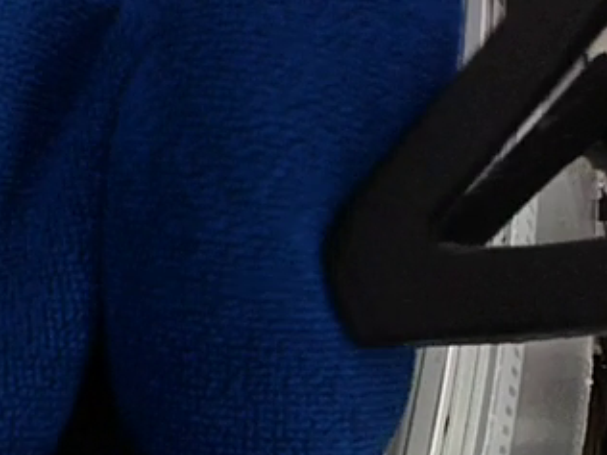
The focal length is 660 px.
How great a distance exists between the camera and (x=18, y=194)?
3.18 inches

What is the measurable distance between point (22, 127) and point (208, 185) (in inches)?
1.14

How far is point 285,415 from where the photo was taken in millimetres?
73

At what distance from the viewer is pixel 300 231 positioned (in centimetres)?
7.5

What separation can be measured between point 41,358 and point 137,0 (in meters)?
0.050

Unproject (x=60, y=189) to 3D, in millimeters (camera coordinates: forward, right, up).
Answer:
(82, -32, 5)

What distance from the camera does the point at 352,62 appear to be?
7.5 cm

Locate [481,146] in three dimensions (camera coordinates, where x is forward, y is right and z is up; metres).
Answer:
(0.074, 0.021, 0.009)

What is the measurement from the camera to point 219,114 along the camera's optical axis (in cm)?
7.3

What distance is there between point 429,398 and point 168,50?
20.2 centimetres

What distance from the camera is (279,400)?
0.073 metres

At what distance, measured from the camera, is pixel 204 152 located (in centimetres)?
7.4

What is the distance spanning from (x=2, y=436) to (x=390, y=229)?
0.055m

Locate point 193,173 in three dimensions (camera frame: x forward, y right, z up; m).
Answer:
(0.074, -0.013, 0.006)

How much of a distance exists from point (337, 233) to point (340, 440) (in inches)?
0.98

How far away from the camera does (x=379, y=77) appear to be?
3.02 inches

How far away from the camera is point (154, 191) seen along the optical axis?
7.7 centimetres
